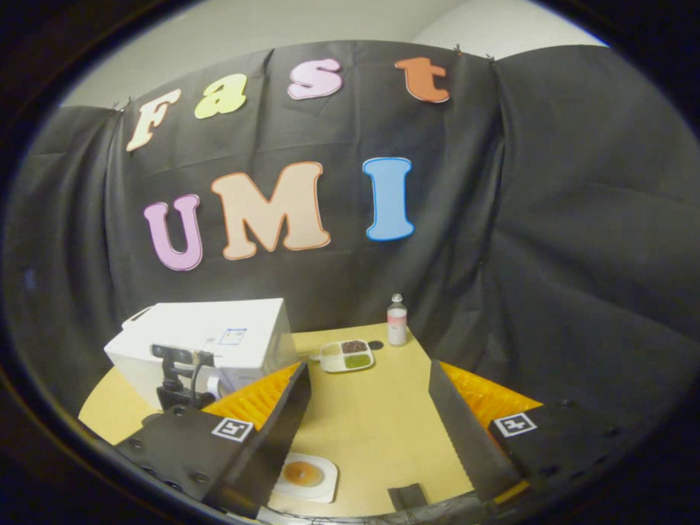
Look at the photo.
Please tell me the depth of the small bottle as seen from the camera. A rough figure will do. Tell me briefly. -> The depth is 0.70 m.
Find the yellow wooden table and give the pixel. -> [367, 426]
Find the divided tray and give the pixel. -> [346, 356]
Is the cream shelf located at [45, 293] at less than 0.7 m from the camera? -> I'd need a view that shows the cream shelf, and this one doesn't.
